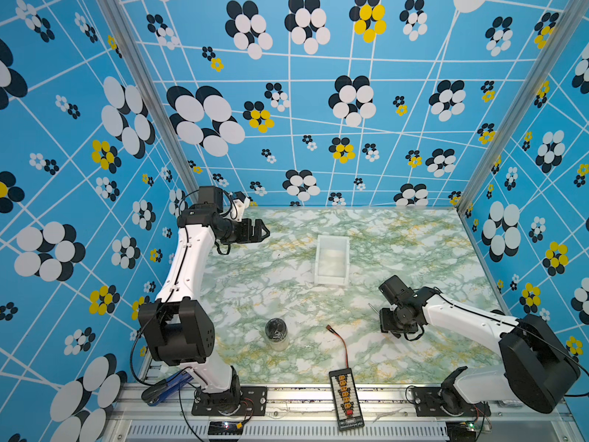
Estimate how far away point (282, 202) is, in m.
1.238
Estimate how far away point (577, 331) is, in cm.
71.0
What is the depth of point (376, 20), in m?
0.744
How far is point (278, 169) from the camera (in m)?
1.099
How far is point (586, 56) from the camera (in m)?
0.683
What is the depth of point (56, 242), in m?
0.576
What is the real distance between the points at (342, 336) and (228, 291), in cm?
43.3
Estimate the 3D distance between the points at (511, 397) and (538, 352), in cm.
10.6
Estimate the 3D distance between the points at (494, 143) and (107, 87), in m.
1.227
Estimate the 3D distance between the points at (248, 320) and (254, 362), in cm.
13.4
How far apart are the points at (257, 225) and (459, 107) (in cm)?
77.8
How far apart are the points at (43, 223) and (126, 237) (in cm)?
24.1
